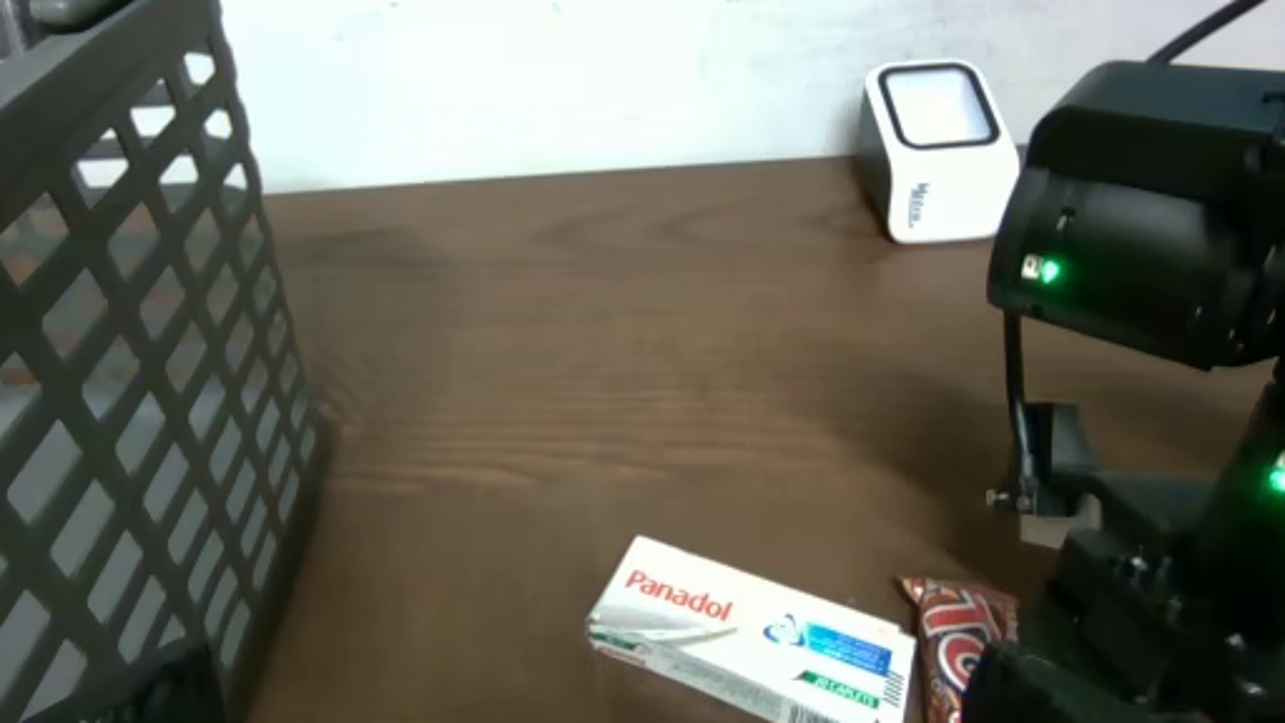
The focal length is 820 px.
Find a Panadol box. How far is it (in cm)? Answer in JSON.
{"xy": [781, 653], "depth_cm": 33.0}
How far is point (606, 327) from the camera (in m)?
0.53
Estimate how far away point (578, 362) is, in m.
0.51
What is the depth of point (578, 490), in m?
0.43
